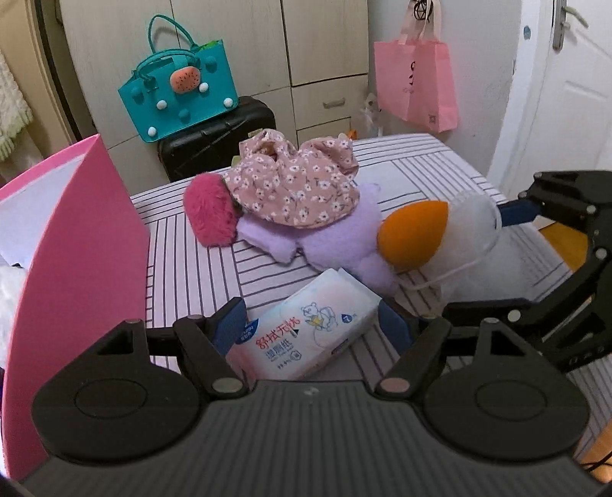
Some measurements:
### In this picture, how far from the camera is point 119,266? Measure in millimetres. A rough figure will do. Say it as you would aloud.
one hundred sixty-one millimetres

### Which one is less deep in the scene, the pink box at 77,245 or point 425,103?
the pink box at 77,245

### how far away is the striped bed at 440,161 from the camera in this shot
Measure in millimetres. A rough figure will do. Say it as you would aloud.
two hundred ninety-nine millimetres

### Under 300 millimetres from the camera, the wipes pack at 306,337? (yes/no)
yes

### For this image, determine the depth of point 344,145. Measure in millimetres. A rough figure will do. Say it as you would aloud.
two hundred six millimetres

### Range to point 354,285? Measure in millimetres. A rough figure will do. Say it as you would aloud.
one hundred sixty-nine millimetres

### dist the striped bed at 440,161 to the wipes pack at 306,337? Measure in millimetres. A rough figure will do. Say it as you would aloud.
two hundred fifty-eight millimetres

